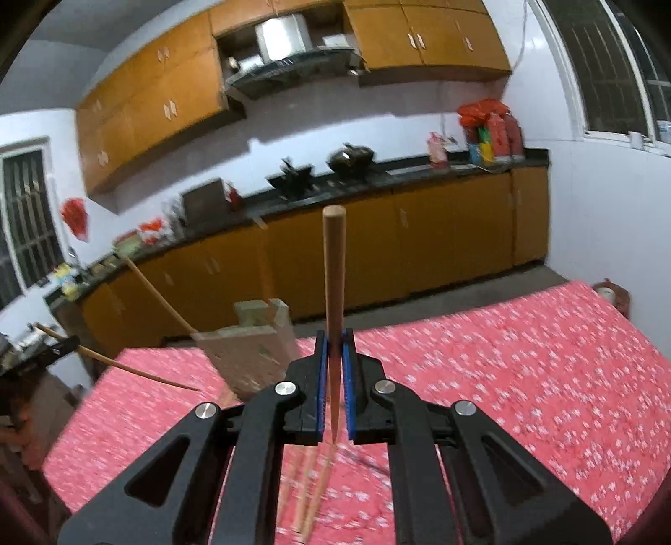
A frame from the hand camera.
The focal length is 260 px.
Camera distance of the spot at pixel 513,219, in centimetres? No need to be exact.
Looks like 137cm.
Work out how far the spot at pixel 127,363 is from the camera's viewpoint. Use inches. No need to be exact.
20in, roughly.
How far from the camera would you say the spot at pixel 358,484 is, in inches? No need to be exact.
Estimated at 8in.
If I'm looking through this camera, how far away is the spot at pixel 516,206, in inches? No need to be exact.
It's 53in away.
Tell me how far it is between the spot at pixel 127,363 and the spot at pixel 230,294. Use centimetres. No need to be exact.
roughly 111cm
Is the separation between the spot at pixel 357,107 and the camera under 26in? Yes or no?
No.
